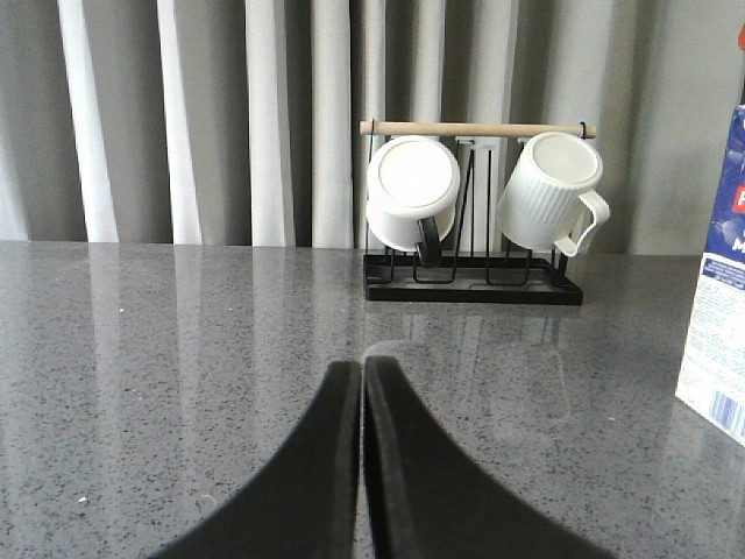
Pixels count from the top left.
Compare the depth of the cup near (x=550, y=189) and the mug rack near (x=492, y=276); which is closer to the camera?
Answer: cup
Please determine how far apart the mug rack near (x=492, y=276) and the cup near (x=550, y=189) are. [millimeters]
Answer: 161
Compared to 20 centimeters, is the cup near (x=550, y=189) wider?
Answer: No
